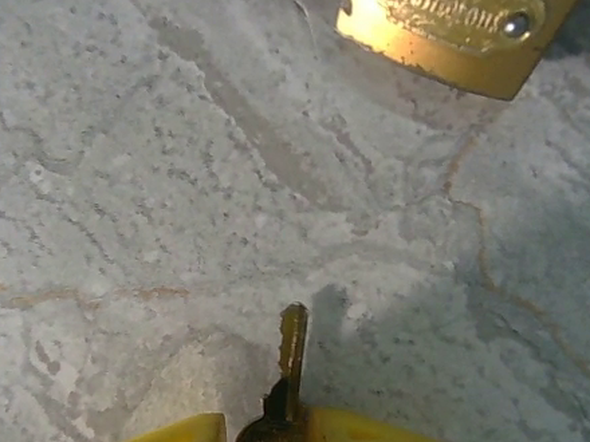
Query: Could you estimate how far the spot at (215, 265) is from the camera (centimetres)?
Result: approximately 9.5 cm
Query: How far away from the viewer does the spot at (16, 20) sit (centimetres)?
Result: approximately 9.6 cm
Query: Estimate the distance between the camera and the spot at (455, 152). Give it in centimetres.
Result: approximately 8.9 cm
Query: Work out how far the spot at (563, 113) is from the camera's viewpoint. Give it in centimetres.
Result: approximately 8.7 cm
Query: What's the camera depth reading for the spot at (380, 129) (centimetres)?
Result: approximately 9.0 cm
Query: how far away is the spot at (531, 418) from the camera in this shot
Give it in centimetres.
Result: approximately 9.0 cm
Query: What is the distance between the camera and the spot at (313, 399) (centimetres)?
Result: approximately 9.4 cm
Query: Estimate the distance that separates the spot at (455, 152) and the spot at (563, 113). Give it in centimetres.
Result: approximately 1.8 cm
